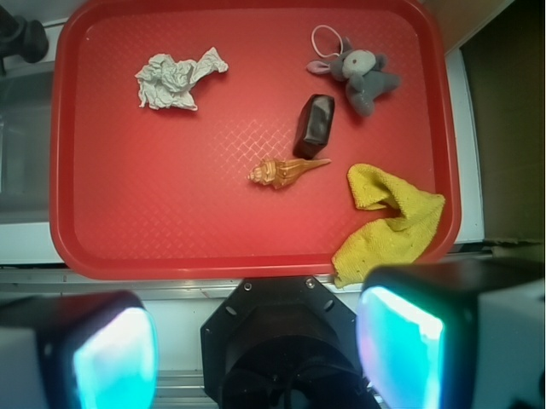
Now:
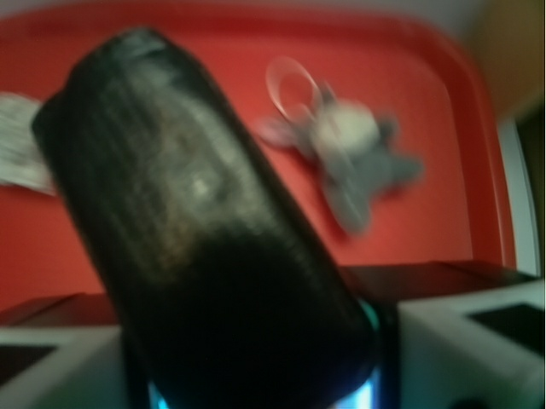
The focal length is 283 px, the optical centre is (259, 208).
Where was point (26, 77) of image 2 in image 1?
[156, 40]
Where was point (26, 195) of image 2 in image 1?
[179, 113]
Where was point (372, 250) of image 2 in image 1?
[374, 128]
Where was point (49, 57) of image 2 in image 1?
[167, 25]
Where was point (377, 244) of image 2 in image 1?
[377, 125]
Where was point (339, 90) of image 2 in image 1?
[352, 39]
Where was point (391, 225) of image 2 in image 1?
[384, 114]
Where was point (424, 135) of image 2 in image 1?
[402, 61]
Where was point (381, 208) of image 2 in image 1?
[378, 105]
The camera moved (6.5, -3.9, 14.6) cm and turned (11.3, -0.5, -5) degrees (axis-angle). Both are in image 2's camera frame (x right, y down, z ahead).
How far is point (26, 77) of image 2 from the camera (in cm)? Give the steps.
In image 1: (156, 40)
Lens distortion: too large to triangulate
Depth ≈ 17.6 cm
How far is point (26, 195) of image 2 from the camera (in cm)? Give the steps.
In image 1: (179, 113)
Lens distortion: too large to triangulate
Depth ≈ 16.0 cm
